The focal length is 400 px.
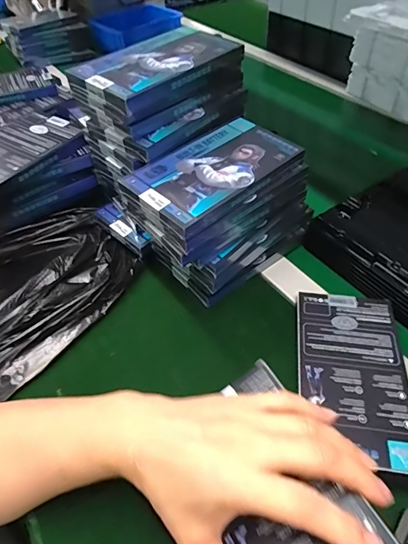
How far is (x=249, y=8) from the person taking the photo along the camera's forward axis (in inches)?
47.13

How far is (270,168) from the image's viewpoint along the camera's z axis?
384mm

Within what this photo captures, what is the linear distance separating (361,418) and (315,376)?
48mm

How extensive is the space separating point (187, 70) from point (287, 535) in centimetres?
39.2

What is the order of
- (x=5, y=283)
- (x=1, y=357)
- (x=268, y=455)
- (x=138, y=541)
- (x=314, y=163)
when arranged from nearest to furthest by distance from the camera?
(x=268, y=455), (x=138, y=541), (x=1, y=357), (x=5, y=283), (x=314, y=163)

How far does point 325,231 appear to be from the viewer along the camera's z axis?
48.7 cm

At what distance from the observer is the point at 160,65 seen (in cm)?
38.9

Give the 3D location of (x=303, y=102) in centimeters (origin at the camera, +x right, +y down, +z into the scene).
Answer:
(26.5, -44.9, 103.7)

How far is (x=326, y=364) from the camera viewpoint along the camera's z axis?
1.224 ft

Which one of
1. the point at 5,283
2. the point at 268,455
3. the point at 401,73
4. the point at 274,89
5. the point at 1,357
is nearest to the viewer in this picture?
the point at 268,455

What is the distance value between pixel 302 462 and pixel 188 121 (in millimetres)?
337

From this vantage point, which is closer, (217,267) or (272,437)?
(272,437)

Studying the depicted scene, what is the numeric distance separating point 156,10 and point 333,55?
0.503 meters

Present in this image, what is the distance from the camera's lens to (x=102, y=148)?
0.430 meters

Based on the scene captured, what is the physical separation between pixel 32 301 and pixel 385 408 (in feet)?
1.188

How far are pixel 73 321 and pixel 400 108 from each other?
0.670 meters

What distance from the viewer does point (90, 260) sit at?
1.592ft

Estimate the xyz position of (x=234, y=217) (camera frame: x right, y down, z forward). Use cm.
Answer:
(2.9, -5.2, 37.3)

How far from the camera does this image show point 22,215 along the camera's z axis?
475mm

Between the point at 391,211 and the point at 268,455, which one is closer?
the point at 268,455

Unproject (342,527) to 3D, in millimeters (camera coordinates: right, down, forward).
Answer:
(73, 135, 220)

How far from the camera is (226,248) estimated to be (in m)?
0.399

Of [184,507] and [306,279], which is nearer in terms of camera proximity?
[184,507]
